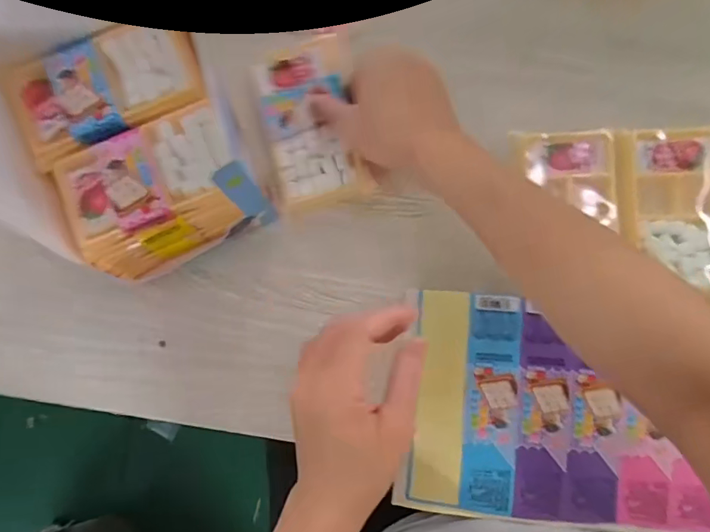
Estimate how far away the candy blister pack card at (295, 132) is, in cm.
38.8
